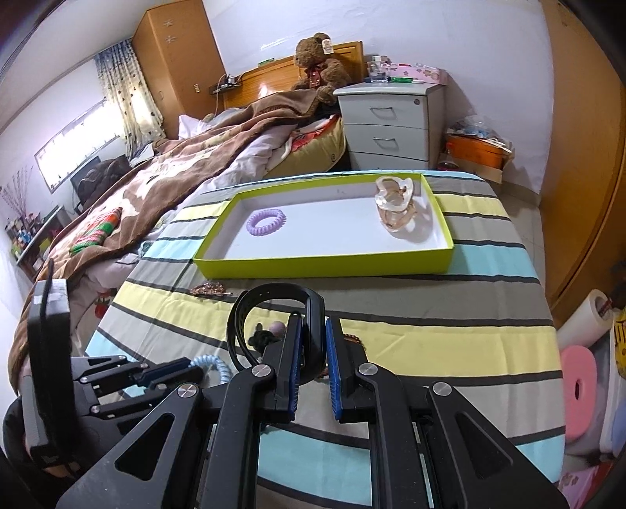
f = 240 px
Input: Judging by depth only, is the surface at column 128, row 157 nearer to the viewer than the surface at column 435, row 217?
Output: nope
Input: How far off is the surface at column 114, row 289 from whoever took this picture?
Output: approx. 20.2 inches
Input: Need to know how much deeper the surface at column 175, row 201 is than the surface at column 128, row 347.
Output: approx. 16.0 inches
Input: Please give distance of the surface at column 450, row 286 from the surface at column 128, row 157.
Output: approx. 116.2 inches
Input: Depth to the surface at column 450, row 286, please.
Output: approx. 7.9 inches
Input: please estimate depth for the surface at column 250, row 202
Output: approx. 14.5 inches
